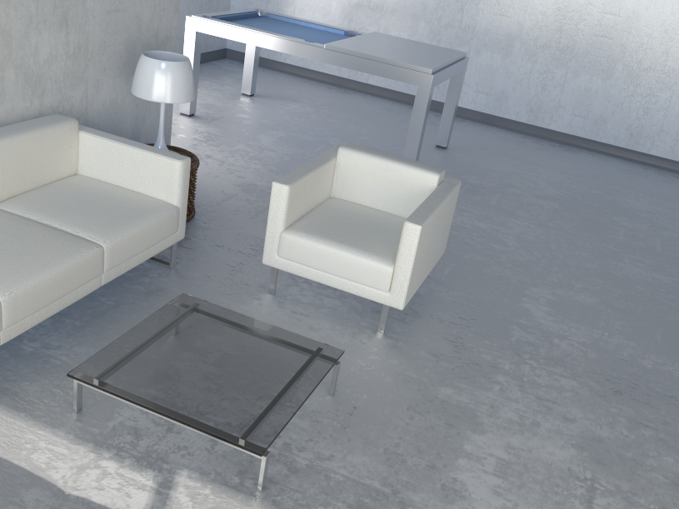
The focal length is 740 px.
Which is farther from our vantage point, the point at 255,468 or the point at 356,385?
the point at 356,385

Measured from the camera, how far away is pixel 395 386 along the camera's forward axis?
10.4ft

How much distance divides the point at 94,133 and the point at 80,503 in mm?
1982

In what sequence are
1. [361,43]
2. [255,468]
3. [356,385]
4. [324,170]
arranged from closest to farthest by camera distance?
[255,468] < [356,385] < [324,170] < [361,43]

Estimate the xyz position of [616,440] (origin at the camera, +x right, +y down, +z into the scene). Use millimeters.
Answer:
(1154, 775, 3082)

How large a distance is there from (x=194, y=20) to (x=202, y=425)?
4.27 m

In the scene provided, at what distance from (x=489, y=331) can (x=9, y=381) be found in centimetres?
221

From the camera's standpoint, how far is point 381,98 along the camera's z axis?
8.01 metres

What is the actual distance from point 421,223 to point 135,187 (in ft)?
4.77

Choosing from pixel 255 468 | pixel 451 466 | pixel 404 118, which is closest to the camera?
pixel 255 468

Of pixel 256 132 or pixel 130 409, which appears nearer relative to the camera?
pixel 130 409

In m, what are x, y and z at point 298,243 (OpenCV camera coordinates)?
(-0.19, -0.05, 3.53)

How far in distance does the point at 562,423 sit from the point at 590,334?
2.93ft

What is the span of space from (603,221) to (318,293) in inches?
109

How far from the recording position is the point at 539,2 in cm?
711

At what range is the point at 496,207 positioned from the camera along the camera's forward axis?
543cm

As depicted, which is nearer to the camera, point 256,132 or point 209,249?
point 209,249

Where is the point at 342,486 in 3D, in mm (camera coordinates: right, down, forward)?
(12, 808, 2586)

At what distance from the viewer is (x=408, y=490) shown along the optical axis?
8.60 feet

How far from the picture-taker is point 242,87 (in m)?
7.16

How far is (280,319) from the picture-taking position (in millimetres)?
3526

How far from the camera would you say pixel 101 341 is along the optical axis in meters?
3.13

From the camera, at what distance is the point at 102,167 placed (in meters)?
3.72
